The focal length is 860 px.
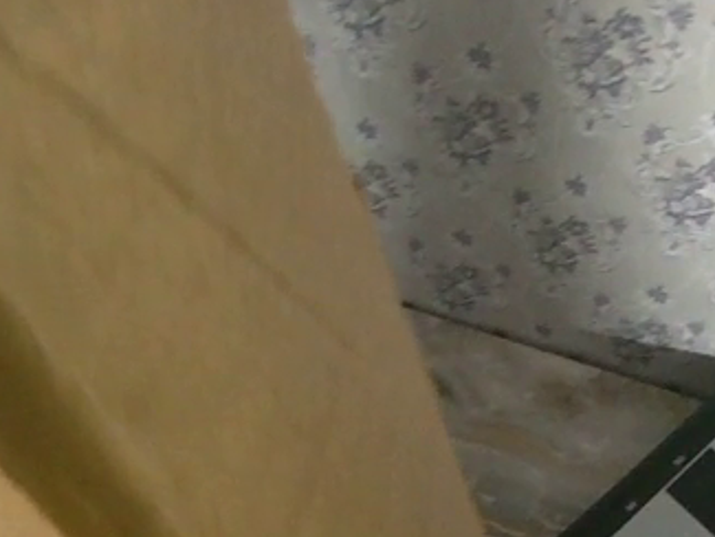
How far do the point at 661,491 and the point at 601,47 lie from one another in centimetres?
23.2

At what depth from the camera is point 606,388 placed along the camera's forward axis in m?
0.52

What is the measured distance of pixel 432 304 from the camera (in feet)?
1.84

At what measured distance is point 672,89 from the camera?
14.51 inches

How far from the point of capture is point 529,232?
0.47 m

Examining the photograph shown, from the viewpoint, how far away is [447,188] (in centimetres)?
47.5

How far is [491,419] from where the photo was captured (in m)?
0.51

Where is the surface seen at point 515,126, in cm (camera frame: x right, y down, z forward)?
(7.9, -7.0, 42.2)

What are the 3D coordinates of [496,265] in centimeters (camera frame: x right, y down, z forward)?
(8.3, -0.2, 50.6)

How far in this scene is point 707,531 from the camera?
1.381 feet

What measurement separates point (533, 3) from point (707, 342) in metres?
0.23

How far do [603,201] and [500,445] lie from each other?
0.529ft

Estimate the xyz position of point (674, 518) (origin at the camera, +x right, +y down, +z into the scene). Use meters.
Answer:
(0.164, 0.130, 0.427)

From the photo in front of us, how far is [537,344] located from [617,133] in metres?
0.19

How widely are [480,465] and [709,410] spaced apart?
0.443 feet

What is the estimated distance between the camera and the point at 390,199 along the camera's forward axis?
50.0 cm

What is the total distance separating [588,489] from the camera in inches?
18.96

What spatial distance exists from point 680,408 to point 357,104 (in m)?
0.27
